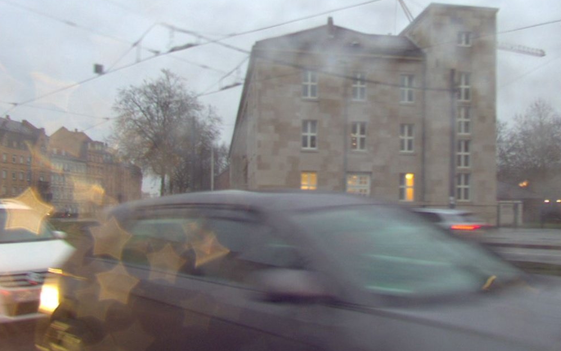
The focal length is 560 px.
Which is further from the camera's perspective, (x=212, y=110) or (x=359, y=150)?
(x=212, y=110)

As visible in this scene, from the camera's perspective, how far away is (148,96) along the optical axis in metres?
66.3

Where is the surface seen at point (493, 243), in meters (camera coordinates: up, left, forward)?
(-0.40, -1.29, 3.31)

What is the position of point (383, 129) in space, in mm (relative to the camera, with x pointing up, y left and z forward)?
(3233, -7453, 40189)

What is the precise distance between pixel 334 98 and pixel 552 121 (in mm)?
36709

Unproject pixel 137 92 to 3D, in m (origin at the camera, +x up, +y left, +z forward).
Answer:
(9.34, 16.49, 66.91)

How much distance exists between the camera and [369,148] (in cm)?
3998

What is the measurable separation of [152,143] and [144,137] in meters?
7.63

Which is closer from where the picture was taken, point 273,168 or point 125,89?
point 273,168

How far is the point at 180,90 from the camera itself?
6969 centimetres

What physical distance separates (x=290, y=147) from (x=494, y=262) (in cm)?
3599

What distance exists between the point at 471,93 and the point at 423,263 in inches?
1521

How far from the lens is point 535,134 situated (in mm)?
65125

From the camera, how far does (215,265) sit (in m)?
4.33

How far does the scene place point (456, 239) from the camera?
3.47 metres

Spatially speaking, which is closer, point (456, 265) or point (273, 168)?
point (456, 265)

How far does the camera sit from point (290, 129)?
39412 millimetres

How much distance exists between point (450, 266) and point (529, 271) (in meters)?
0.56

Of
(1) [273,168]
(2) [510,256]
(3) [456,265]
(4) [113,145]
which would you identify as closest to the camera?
(2) [510,256]

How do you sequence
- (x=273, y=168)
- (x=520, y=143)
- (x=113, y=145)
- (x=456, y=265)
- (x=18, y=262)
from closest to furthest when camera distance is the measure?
(x=456, y=265) → (x=18, y=262) → (x=273, y=168) → (x=113, y=145) → (x=520, y=143)

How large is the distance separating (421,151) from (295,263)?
37804 mm

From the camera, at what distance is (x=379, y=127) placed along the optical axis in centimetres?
4016

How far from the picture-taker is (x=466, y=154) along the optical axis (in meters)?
42.9
